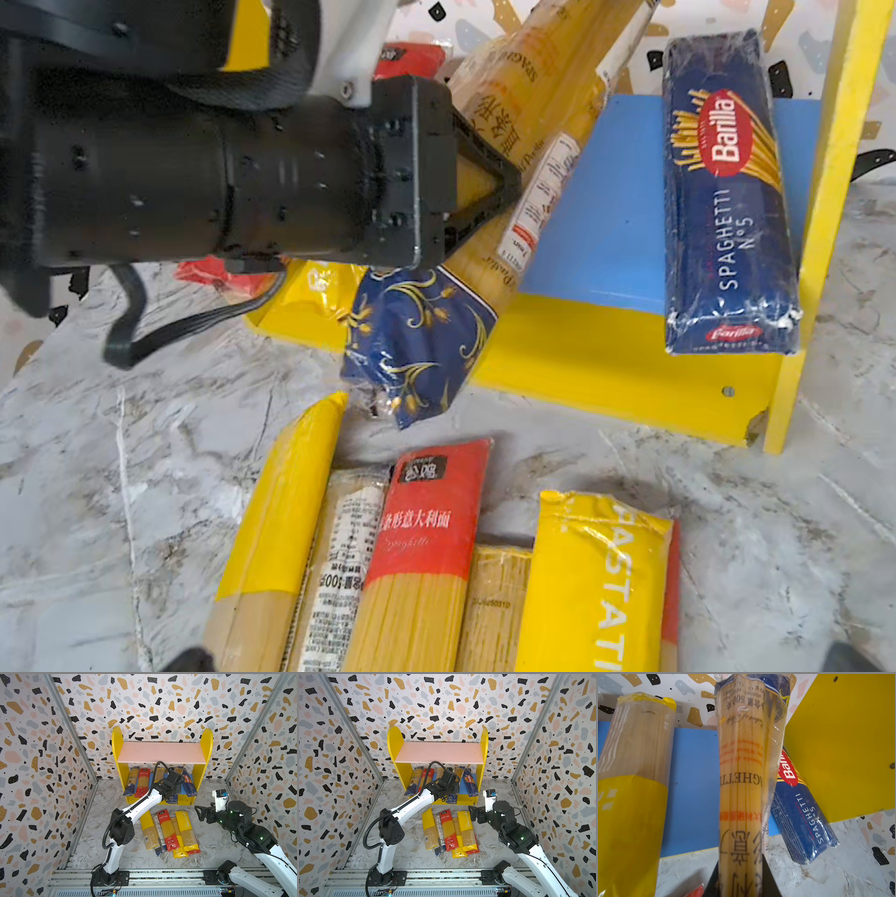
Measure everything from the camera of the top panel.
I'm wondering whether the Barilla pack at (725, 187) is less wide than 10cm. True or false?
True
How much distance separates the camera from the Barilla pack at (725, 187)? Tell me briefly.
Looks like 34.7cm.
